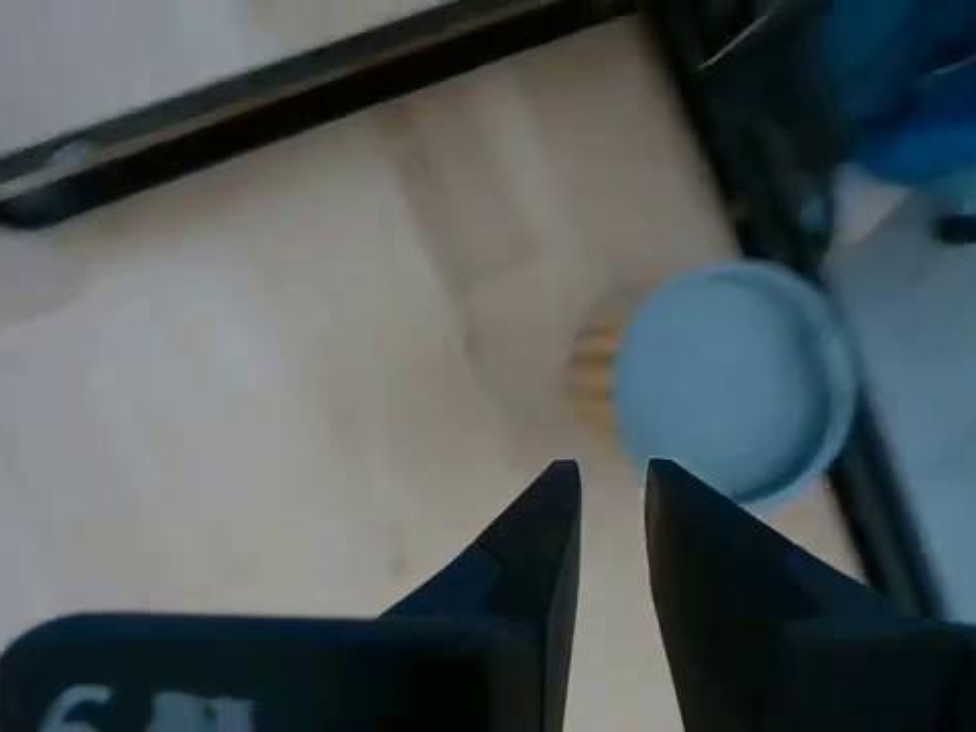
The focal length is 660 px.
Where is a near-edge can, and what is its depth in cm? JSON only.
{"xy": [728, 387], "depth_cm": 17.1}
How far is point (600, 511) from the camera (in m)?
0.23
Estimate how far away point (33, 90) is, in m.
0.15
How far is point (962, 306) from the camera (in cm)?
24.7
